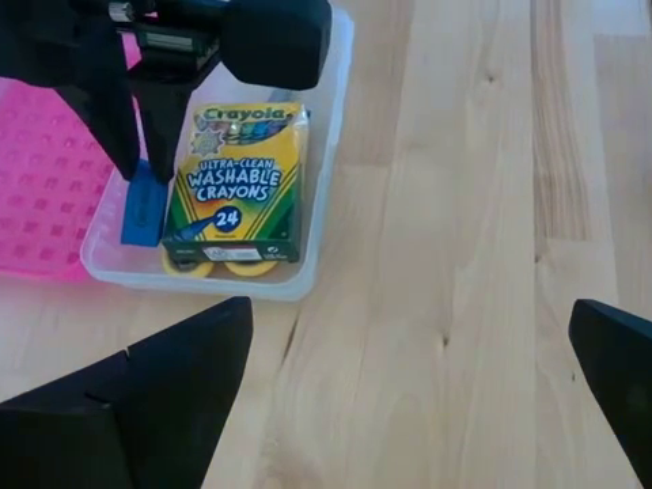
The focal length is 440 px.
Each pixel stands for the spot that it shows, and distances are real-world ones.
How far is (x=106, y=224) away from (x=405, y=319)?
0.609 feet

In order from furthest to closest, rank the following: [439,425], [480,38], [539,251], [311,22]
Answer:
[480,38] → [539,251] → [439,425] → [311,22]

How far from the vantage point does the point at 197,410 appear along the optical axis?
0.286 ft

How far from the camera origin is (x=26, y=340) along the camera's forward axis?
0.921 ft

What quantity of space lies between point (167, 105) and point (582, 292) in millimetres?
242

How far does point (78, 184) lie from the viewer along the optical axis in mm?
322

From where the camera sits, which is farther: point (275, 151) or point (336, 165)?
point (336, 165)

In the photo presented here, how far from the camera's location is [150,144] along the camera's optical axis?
0.234 meters

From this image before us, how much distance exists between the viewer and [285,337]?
256mm

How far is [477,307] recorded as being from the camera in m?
0.246

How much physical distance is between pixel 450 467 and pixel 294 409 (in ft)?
0.283

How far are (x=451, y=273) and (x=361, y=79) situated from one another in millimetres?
169

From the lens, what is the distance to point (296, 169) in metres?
0.258

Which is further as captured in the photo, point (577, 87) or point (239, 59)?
point (577, 87)

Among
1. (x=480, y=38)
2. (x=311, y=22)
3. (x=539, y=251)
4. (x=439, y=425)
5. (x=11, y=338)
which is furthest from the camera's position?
(x=480, y=38)

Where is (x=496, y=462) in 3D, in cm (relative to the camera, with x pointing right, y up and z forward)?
(8.6, -11.0, 21.1)

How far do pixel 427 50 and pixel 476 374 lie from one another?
24.7 cm

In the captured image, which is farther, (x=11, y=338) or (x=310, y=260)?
(x=11, y=338)

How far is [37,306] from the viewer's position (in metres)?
0.290

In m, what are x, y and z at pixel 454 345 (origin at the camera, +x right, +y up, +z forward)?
(0.072, -0.056, 0.239)

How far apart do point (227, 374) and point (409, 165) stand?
0.742ft

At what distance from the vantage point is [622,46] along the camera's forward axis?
314 millimetres

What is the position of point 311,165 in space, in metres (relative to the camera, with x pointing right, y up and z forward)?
(-0.008, 0.052, 0.291)
